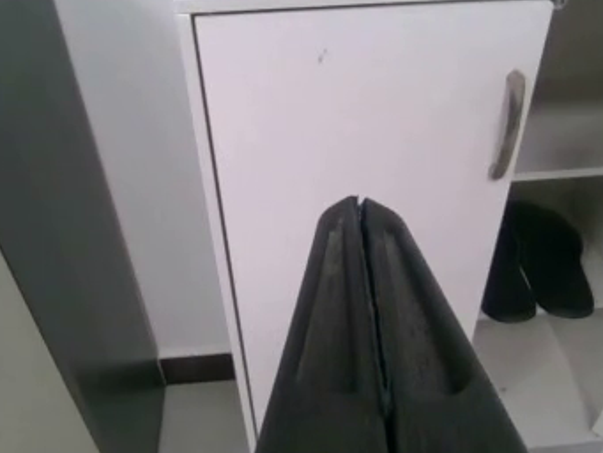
[request] how far behind the handle located at <510, 126>, depth-wise, is pixel <92, 413>? Tell me briefly.
[reply] Approximately 0.221 meters.
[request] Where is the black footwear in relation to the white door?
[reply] On the shelf to its right
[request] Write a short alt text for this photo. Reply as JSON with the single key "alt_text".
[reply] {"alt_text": "A dark gripper pointing at a closed white cabinet door, with an open shelf compartment to the right"}
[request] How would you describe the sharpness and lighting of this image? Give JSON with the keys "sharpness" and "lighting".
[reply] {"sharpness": "slightly soft", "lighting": "indoor, fairly even, dimmer inside the shelves"}
[request] What depth would a depth sensor at the camera report for pixel <168, 124>? Tell me briefly.
[reply] About 0.750 meters.
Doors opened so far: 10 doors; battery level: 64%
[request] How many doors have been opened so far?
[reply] So far, 10 doors have been opened.
